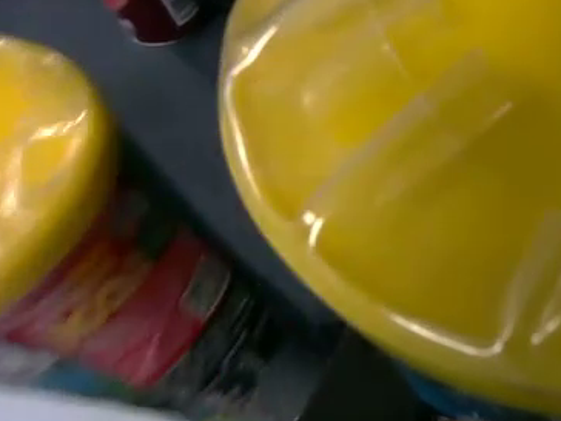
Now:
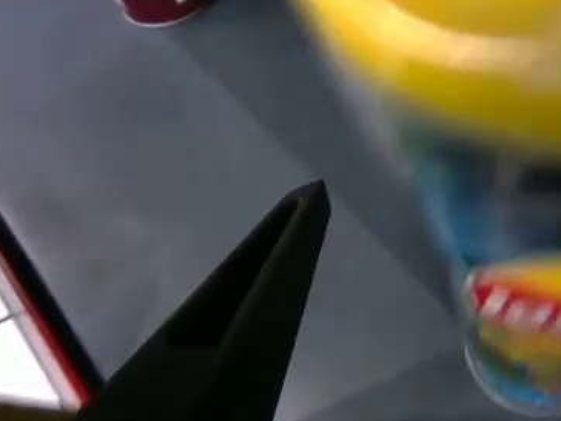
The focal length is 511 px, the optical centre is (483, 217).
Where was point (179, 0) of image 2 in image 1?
[179, 24]
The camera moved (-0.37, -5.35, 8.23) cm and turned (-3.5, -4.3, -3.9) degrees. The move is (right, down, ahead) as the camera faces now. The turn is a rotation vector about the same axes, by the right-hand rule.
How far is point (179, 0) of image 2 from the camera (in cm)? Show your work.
Same point in image 1: (179, 24)
Lens distortion: small
Without the rotation = (179, 24) rotated by (3.5, 4.3, 3.9) degrees = (236, -23)
Disparity in x = 236 - 179 = 57 px
Pixels from centre = 236 - 483 = -247 px
Depth = (focal length × move right - pixels from centre × move ahead) / disparity = (511 × (-0.37) - (-247) × 8.23) / 57 = (-189.07 - (-2032.81)) / 57 = 1843.74 / 57 = 32.3 cm
